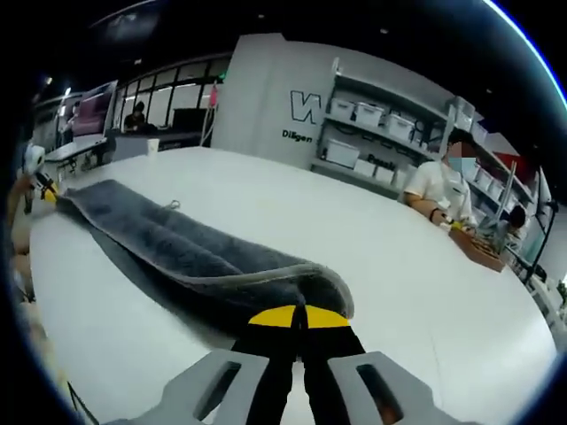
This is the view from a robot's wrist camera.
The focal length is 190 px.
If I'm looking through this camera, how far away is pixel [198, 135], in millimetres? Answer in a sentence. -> The estimated depth of pixel [198, 135] from the camera is 2458 mm.
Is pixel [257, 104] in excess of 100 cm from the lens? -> Yes
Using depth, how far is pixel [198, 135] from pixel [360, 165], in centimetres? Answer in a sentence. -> In the real scene, pixel [198, 135] and pixel [360, 165] are separated by 242.9 cm, point to point.
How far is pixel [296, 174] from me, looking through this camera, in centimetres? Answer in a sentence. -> Along the camera's viewing axis, pixel [296, 174] is 90.8 cm out.
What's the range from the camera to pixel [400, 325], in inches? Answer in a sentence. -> From the viewpoint of this photo, pixel [400, 325] is 8.2 in away.
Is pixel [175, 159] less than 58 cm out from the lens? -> No
